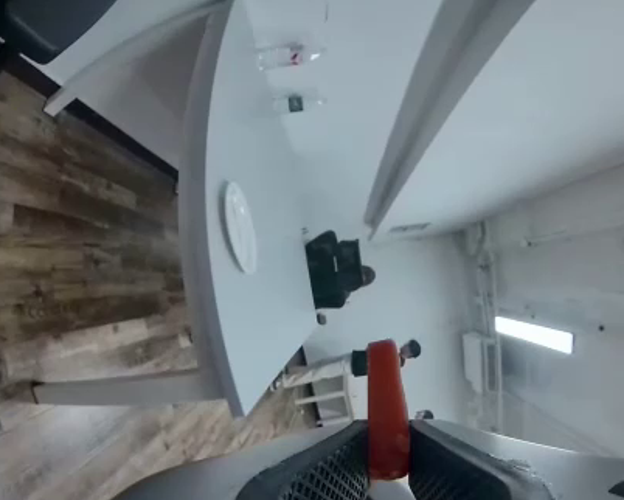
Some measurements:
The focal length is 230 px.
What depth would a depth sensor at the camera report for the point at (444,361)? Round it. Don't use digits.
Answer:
eleven feet
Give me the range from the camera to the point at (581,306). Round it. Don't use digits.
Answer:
four feet
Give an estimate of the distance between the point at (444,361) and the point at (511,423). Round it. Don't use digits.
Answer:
five feet
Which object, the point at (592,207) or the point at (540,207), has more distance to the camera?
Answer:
the point at (540,207)
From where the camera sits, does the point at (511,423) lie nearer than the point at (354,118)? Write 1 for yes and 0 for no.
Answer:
0
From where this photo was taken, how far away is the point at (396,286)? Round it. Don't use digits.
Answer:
twelve feet
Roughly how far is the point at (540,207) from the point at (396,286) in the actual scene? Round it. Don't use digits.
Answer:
eight feet
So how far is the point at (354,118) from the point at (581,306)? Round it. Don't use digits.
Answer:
nine feet
